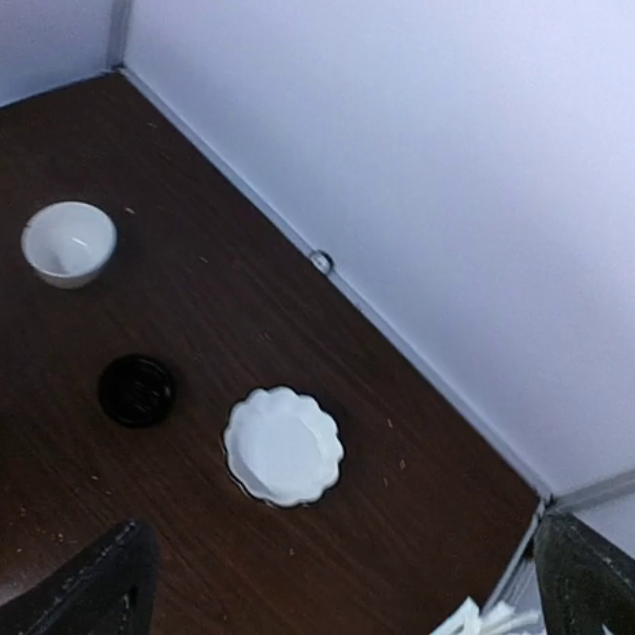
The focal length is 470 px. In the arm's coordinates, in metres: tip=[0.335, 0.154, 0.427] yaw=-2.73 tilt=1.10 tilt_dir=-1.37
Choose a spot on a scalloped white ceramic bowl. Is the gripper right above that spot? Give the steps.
Scalloped white ceramic bowl: pixel (285, 450)
Going straight down, the gripper lands at: (193, 584)
Offset right in the image ≈ 0.090 m
Offset up in the image ≈ 0.164 m
Image right, in the arm's axes = (cos(yaw), sin(yaw)) = (cos(-2.73), sin(-2.73)) = (-0.916, -0.400)
Image up, in the arm's axes = (-sin(yaw), cos(yaw)) = (0.400, -0.916)
Move = offset right · image right + offset up · image up = 0.090 · (-0.916, -0.400) + 0.164 · (0.400, -0.916) = (-0.017, -0.186) m
Target = tip + move = (0.335, 0.154) + (-0.017, -0.186) = (0.318, -0.032) m
Distance to move = √((-0.017)² + (-0.186)²) = 0.187 m
Lined up (within 0.02 m)? 0.187 ≥ 0.02, so no
